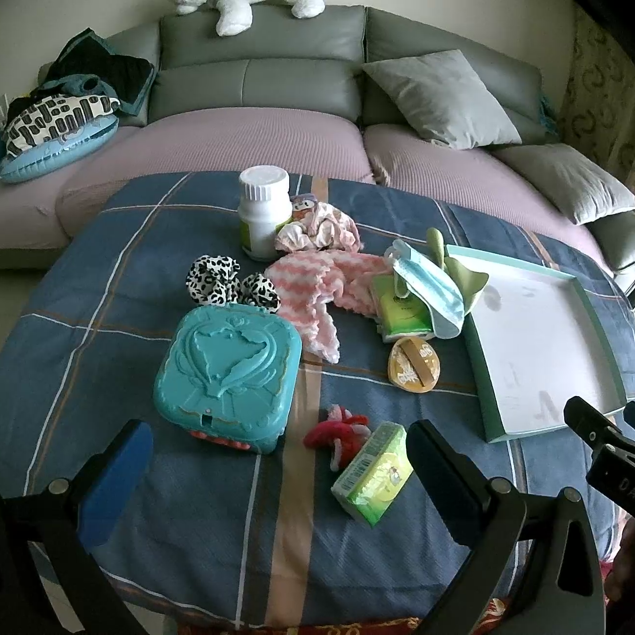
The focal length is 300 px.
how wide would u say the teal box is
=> 3.2 inches
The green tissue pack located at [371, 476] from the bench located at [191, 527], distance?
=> 5.2 inches
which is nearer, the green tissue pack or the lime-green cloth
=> the green tissue pack
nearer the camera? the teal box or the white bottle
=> the teal box
